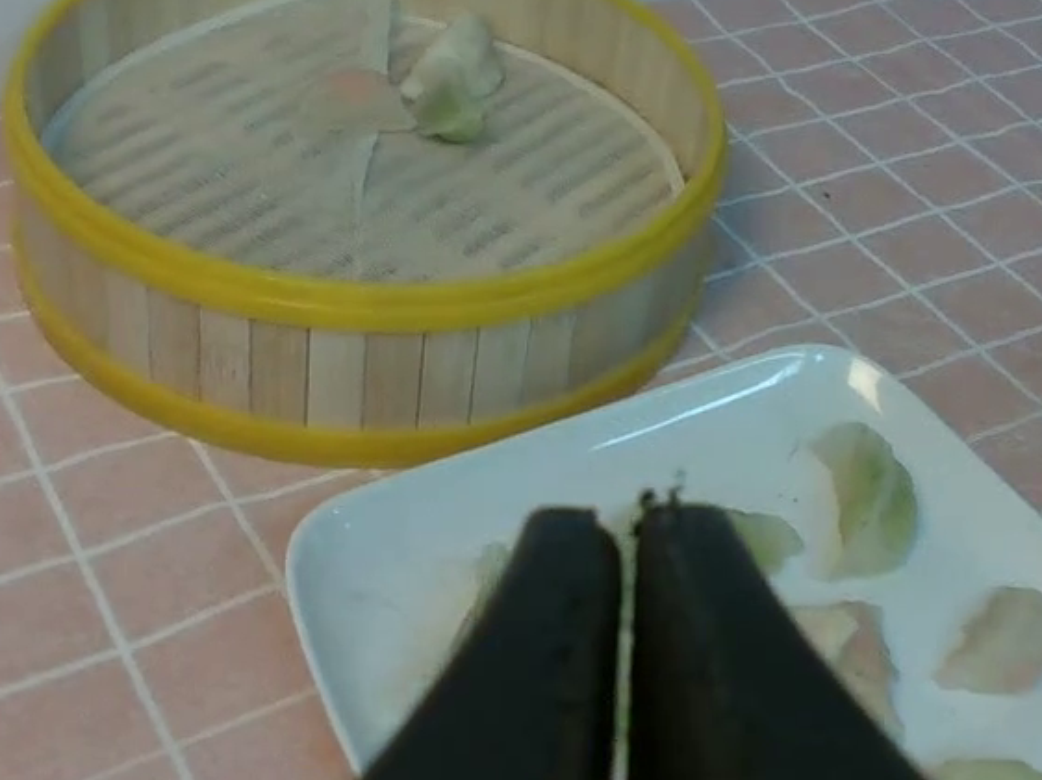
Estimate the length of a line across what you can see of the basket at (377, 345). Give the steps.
Real size ≈ 23.2 cm
Edges: (19, 194), (716, 194)
Apparent size = 716 - 19 = 697 px
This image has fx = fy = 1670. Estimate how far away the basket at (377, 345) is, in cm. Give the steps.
Depth = focal length · real size / apparent size = 1670 · 23.2 / 697 = 55.6 cm
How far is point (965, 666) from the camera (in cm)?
49.8
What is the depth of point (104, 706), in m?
0.458
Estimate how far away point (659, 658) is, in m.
0.096
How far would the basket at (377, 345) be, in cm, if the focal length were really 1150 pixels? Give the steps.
Depth = focal length · real size / apparent size = 1150 · 23.2 / 697 = 38.3 cm
